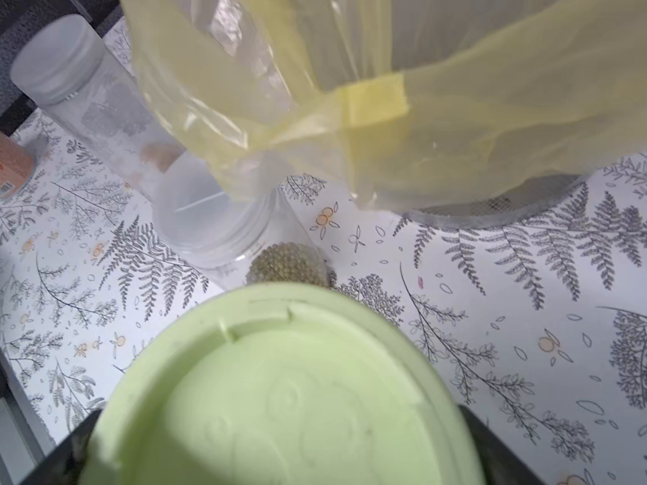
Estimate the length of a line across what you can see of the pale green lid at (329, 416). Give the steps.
Real span ≈ 7.5 cm
Edges: (101, 416), (461, 416)
Apparent span = 461 − 101 = 360 px
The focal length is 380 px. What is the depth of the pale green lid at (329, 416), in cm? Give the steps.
Distance from the camera = focal length × real span ÷ apparent span = 380 × 7.5 ÷ 360 = 7.9 cm
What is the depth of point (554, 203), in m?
0.25
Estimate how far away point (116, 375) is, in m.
0.31
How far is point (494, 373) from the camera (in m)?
0.22
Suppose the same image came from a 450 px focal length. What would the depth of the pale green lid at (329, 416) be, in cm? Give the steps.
Distance from the camera = focal length × real span ÷ apparent span = 450 × 7.5 ÷ 360 = 9.4 cm
